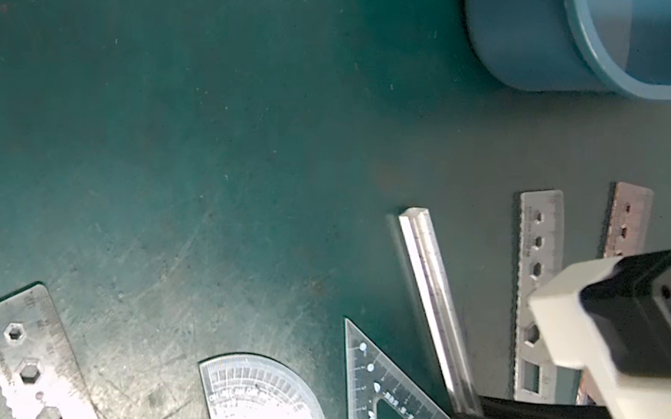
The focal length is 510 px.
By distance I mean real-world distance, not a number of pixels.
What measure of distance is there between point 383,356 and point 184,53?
6.78 inches

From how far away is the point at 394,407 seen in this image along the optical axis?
288mm

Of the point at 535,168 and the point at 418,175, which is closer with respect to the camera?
the point at 418,175

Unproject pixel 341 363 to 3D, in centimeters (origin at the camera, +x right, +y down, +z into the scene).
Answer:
(0.0, 7.1, 26.7)

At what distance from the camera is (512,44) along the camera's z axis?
27.2cm

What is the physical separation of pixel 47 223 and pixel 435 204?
0.636 ft

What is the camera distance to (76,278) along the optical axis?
190mm

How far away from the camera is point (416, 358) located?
29.4 centimetres

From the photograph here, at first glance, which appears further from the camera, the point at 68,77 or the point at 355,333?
the point at 355,333

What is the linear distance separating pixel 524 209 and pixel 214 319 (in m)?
0.187

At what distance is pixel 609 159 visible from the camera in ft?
1.194

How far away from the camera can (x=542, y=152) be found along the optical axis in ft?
1.093

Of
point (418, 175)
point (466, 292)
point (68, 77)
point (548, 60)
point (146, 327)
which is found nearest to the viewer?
point (68, 77)

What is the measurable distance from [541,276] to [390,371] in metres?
0.108

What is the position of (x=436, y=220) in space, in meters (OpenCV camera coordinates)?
(0.047, 0.006, 0.295)

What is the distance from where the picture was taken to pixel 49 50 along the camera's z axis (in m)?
0.179

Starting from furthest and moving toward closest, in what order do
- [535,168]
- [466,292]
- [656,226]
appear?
[656,226], [535,168], [466,292]

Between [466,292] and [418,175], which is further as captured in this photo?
[466,292]

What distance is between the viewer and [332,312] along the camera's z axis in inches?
10.33

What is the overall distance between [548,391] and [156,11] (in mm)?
296

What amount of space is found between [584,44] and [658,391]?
0.398ft

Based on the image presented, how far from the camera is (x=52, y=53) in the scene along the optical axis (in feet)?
0.589

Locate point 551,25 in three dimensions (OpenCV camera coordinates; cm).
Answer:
(8.2, -7.1, 25.0)
